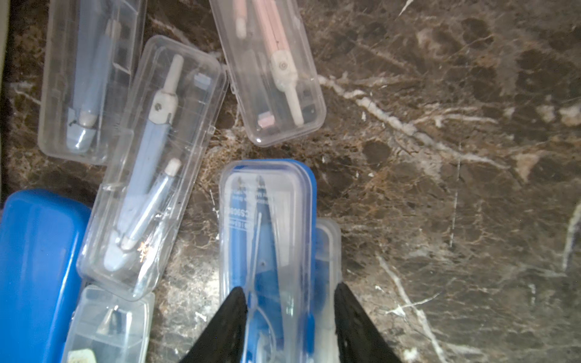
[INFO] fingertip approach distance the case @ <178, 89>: 7 cm
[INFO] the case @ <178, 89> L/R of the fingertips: left
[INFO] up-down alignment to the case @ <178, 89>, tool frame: up 8 cm
